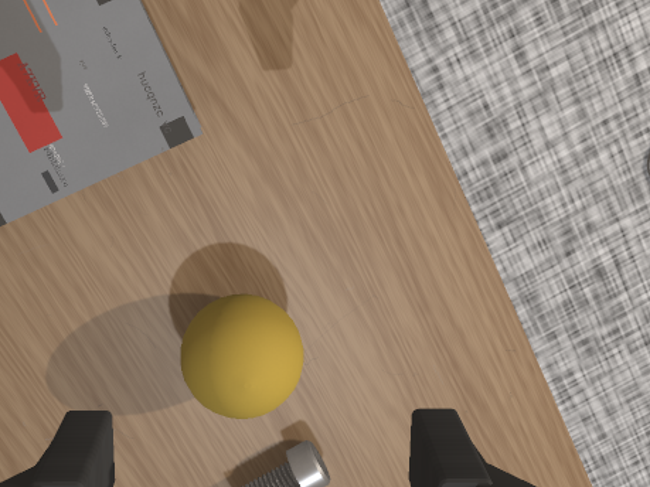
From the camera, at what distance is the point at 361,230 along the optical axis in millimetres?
306

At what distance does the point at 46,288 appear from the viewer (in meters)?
0.29

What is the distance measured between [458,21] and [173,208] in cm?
11.8

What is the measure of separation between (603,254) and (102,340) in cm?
19.3

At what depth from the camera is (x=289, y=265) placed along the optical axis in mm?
306

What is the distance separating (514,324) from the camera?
0.33 m

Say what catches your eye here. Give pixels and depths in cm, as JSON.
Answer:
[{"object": "bolt", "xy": [282, 482], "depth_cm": 31.8}, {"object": "ball", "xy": [241, 356], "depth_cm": 26.9}]

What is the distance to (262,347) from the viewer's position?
272mm

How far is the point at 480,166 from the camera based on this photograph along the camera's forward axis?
307 millimetres

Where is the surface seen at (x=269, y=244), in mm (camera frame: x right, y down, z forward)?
(-20, 0, 302)

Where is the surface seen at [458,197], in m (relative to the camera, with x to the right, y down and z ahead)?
(0.049, -0.017, 0.309)

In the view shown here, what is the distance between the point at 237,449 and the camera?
32.7 centimetres

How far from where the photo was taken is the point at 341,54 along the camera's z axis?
284 mm
